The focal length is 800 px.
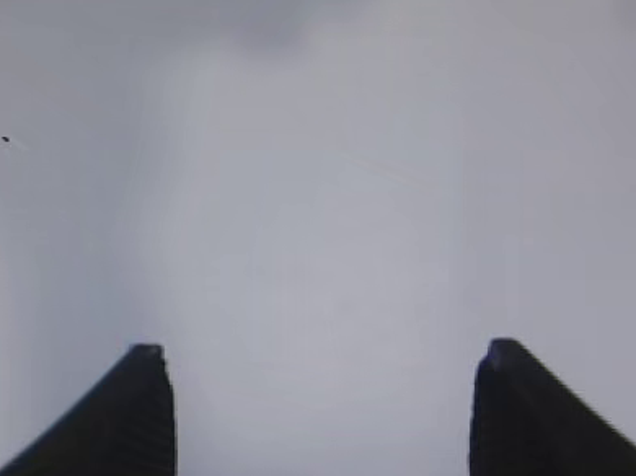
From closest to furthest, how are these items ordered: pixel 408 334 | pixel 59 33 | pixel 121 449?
pixel 121 449 → pixel 59 33 → pixel 408 334

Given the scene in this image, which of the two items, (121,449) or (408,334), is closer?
(121,449)

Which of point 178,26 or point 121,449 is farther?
point 178,26

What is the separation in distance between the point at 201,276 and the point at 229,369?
39 mm

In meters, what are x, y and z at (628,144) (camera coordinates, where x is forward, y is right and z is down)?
(0.311, 0.122, -0.037)

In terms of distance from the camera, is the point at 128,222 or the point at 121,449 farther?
the point at 128,222

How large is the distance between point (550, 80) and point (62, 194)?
19.0 centimetres

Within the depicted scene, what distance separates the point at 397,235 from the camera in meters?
0.313

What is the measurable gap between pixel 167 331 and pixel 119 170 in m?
0.065

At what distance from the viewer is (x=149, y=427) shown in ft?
0.341

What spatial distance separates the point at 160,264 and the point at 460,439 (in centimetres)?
14.0

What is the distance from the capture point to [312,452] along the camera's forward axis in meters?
0.328

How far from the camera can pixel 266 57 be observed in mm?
296

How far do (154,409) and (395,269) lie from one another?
21.6cm

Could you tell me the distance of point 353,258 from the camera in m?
0.313

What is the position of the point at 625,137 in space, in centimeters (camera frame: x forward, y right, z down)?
(31.1, 12.0, -3.9)

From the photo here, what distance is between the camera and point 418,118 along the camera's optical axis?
30.4 centimetres

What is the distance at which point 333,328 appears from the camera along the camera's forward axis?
0.318 meters

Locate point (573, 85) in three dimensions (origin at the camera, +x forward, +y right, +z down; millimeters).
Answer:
(305, 98, -59)

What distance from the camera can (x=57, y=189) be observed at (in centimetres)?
30.1

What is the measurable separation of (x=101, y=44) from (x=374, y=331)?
15.1 cm

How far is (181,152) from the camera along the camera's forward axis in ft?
0.989

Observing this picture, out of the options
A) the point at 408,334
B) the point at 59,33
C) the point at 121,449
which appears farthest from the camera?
the point at 408,334
